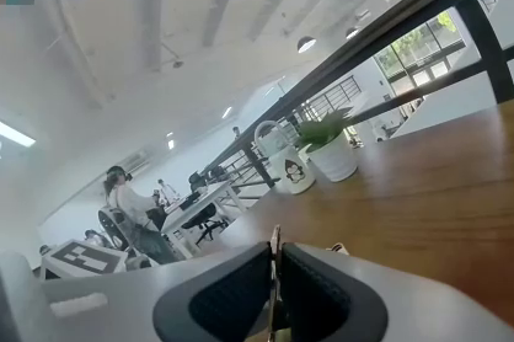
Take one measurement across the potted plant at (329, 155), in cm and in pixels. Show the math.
Real size ≈ 14.5 cm
Opposite edges: (322, 119), (335, 181)
Size in the image = √((335 − 322)² + (181 − 119)²) = 63 px
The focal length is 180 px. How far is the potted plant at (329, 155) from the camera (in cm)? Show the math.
Distance from the camera = focal length × real size ÷ size in the image = 180 × 14.5 ÷ 63 = 41.4 cm
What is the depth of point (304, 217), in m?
0.37
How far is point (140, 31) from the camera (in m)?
2.37
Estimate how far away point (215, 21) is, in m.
3.33
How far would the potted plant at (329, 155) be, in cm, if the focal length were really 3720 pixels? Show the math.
Distance from the camera = focal length × real size ÷ size in the image = 3720 × 14.5 ÷ 63 = 856.2 cm
